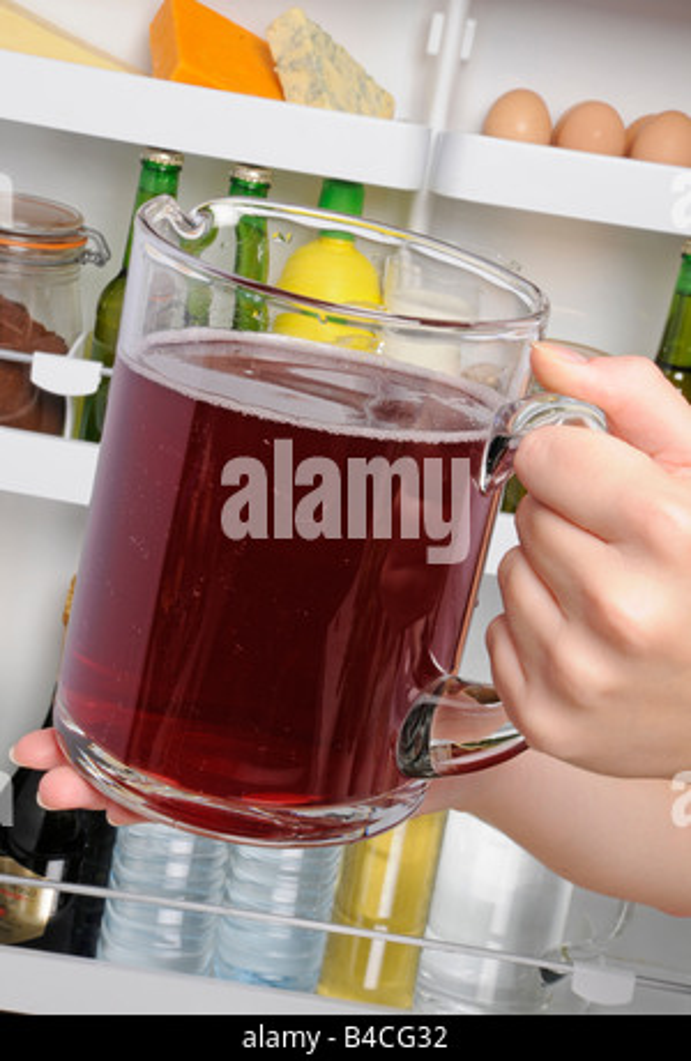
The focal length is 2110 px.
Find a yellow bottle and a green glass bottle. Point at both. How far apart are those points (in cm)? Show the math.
Yellow bottle: at (385, 907), depth ≈ 128.1 cm
Green glass bottle: at (114, 293), depth ≈ 129.6 cm
Difference in the image plane ≈ 41.1 cm
Depth difference = 129.6 − 128.1 = 1.5 cm
Straight-line distance = √(difference in the image plane² + depth difference²) = √(41.1² + 1.5²) = 41.1 cm
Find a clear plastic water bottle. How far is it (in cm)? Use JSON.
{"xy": [169, 882], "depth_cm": 128.0}
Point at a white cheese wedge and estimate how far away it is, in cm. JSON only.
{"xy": [323, 70], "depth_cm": 122.6}
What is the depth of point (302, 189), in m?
1.357
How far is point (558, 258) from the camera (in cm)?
138.1
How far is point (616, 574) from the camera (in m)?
0.758
